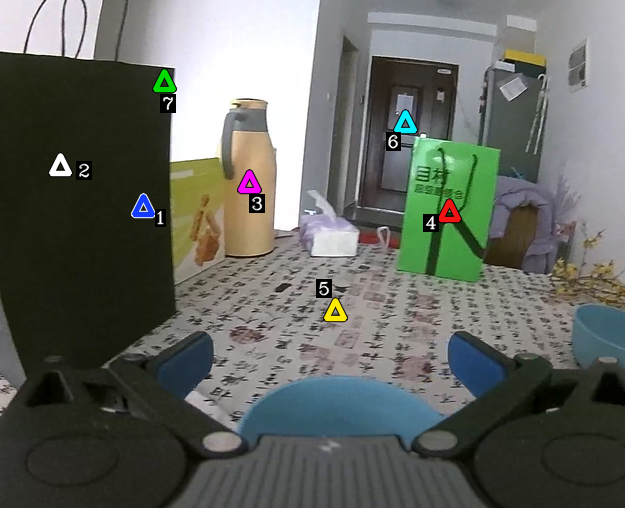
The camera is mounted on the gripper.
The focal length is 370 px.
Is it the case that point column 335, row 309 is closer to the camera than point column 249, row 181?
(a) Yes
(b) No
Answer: a
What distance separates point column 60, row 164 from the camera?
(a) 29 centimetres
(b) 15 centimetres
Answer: a
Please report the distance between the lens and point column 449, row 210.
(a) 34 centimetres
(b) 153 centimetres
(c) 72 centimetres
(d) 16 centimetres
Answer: c
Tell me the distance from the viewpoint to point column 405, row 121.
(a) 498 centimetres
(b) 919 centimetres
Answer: a
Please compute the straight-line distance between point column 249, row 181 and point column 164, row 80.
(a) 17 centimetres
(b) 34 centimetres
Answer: b
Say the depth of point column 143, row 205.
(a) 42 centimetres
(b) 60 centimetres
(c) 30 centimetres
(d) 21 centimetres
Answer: a
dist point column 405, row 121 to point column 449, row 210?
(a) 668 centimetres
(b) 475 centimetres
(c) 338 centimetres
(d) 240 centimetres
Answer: b
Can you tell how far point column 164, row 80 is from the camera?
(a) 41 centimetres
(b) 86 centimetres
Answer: a
